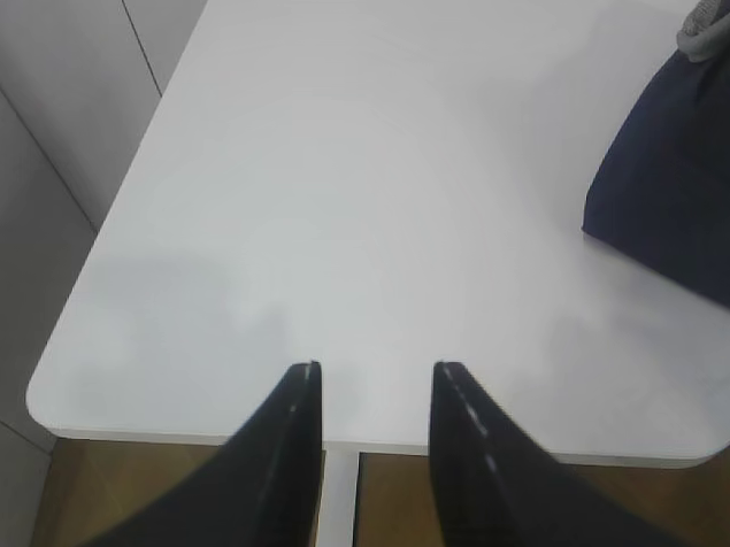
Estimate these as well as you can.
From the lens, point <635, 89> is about 0.514 m away.
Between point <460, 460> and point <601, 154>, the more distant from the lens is point <601, 154>.
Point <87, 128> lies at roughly 1.146 m from the camera.
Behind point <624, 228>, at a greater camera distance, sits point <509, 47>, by 0.189 m.
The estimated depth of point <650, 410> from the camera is 0.341 m.
